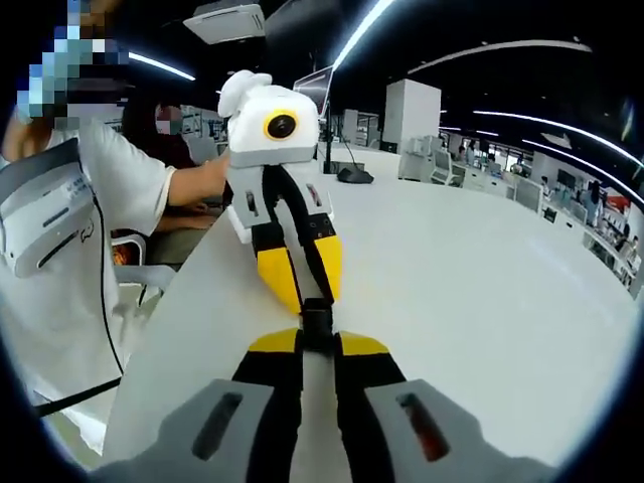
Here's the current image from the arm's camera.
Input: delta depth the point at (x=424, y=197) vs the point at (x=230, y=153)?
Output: about 34.8 centimetres
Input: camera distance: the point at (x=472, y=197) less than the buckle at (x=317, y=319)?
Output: no
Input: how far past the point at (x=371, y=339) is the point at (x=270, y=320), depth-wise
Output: about 4.4 centimetres
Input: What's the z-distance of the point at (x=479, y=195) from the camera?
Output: about 64.3 centimetres
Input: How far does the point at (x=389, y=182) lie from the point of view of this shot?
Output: about 60.6 centimetres
